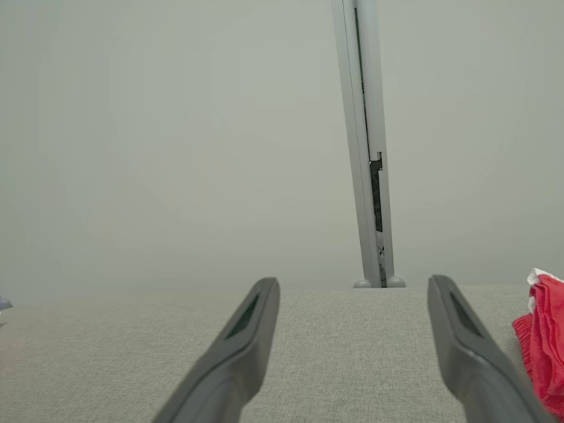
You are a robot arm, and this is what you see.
As far as I can tell, the point at column 214, row 418 is 7 cm from the camera.
The image puts the point at column 408, row 211 at a depth of 69 cm.
Comparing how far the point at column 459, row 316 and the point at column 113, row 195 are from the camera, the nearer is the point at column 459, row 316.
In this image, the depth of the point at column 287, row 68 is roughly 68 cm.
distance from the point at column 113, row 293 to the point at column 113, row 195 is roughly 25 cm
The point at column 113, row 293 lies at roughly 94 cm from the camera.
